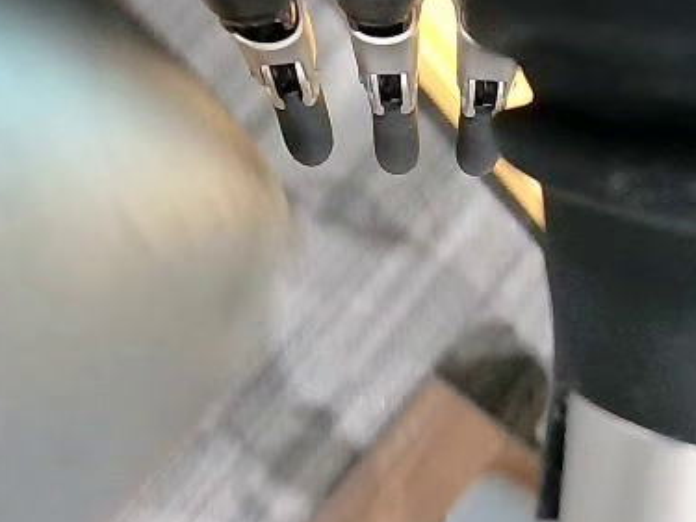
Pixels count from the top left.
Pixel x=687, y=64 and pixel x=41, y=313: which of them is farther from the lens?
Pixel x=41, y=313, by depth.
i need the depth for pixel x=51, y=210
12.2cm, roughly.
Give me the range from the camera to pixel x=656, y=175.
Roughly 5.5cm.
